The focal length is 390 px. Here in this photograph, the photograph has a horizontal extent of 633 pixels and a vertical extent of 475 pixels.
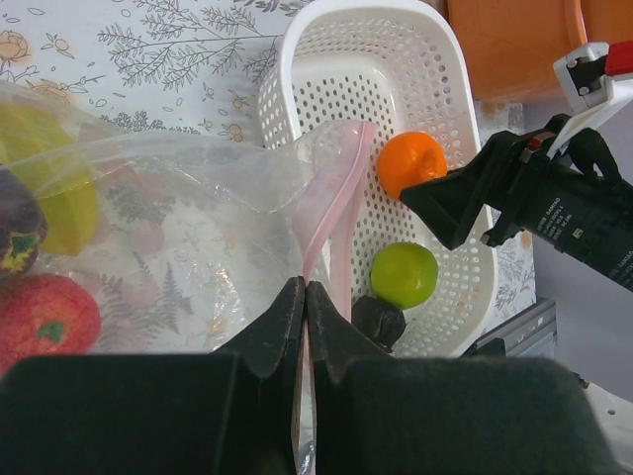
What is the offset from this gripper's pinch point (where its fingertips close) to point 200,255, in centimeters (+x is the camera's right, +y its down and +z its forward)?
(-9.2, -0.5, 18.5)

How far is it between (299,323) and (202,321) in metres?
0.26

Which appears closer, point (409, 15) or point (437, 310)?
point (409, 15)

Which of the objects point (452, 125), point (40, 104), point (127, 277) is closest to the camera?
point (40, 104)

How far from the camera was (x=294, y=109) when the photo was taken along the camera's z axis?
28.3 centimetres

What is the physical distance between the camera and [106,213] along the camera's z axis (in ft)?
0.96

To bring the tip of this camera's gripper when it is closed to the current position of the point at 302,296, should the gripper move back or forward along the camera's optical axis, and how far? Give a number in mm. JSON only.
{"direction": "back", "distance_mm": 26}

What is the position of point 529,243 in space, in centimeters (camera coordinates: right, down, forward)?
(39.2, 0.5, 68.4)

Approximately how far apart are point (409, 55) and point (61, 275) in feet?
1.29

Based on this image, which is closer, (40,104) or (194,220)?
(40,104)

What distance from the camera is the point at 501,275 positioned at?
62.9cm

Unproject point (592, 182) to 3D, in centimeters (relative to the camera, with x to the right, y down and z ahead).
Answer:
(20.4, -4.2, 27.4)

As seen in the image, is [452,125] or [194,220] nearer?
[194,220]

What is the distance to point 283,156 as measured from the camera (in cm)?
31.9

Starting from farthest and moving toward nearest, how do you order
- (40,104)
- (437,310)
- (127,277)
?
1. (437,310)
2. (127,277)
3. (40,104)

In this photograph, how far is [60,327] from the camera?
22.4 centimetres

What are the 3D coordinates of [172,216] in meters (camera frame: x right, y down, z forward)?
(-0.113, -0.021, 0.320)

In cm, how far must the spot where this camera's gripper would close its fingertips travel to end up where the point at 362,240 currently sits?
29.6

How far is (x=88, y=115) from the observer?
0.28 meters

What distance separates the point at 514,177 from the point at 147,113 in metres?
0.29

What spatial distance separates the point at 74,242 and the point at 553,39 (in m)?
0.49

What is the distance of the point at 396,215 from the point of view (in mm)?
473

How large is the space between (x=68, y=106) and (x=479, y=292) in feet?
1.46

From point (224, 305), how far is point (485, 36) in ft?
1.45

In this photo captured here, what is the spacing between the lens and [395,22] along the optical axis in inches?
14.50

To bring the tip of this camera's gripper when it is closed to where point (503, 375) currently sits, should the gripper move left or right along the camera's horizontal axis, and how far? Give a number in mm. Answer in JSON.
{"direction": "right", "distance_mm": 18}

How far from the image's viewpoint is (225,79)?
1.128 feet
